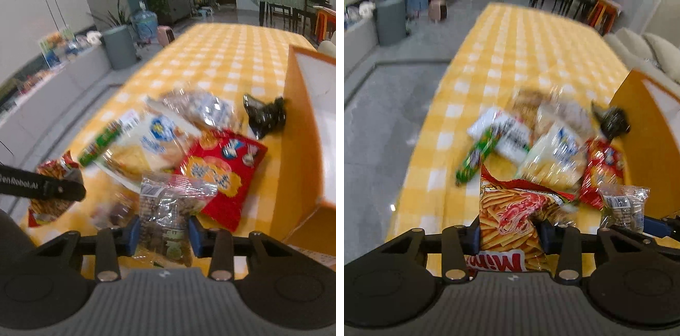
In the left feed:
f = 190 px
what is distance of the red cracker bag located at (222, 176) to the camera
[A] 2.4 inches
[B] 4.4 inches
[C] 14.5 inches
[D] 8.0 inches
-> [D] 8.0 inches
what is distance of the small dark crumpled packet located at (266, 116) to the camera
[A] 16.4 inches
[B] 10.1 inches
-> [B] 10.1 inches
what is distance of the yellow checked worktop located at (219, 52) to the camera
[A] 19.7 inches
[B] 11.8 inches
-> [A] 19.7 inches
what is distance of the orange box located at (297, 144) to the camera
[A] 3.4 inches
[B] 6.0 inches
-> [B] 6.0 inches
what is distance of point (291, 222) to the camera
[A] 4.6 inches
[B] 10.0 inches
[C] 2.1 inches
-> [A] 4.6 inches
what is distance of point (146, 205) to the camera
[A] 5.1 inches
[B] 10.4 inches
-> [A] 5.1 inches
